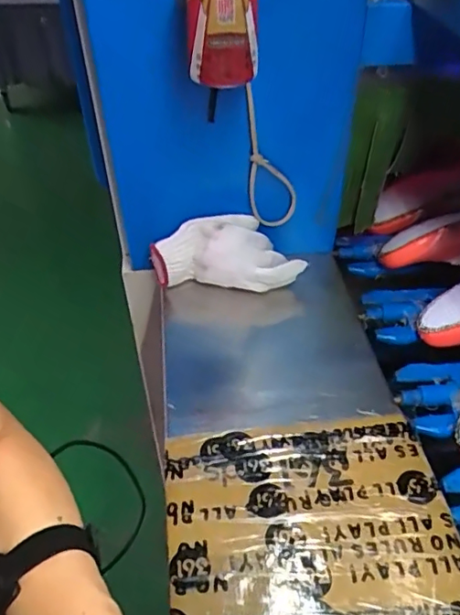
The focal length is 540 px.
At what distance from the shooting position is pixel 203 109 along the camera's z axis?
0.604 metres

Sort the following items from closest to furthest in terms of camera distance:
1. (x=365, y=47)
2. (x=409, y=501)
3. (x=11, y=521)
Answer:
1. (x=11, y=521)
2. (x=409, y=501)
3. (x=365, y=47)

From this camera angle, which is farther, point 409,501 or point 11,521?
point 409,501

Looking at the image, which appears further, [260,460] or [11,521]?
[260,460]

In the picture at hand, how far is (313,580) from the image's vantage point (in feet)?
1.388

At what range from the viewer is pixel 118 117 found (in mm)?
621

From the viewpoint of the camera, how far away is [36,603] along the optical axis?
314 mm

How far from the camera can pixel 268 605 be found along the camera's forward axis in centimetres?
40.9

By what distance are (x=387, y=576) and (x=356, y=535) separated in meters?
0.039

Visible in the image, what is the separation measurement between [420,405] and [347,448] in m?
0.132

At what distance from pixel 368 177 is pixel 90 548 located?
56.8cm

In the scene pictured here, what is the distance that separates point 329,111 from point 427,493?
479 mm

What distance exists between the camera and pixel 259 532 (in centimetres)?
45.5

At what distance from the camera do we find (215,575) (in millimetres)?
426

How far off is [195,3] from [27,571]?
1.518ft

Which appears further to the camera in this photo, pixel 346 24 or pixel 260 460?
pixel 346 24

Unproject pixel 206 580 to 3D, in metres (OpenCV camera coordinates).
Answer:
(-0.019, 0.216, 0.424)

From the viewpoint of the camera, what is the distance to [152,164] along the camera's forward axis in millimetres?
652

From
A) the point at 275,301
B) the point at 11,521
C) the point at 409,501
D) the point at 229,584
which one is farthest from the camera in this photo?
the point at 275,301

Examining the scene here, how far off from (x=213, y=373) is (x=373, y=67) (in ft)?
1.465

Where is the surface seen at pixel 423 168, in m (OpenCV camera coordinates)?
(0.298, -0.213, 0.837)

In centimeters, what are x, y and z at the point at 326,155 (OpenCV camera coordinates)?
(13.2, -20.7, 74.5)

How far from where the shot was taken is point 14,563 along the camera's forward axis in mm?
335
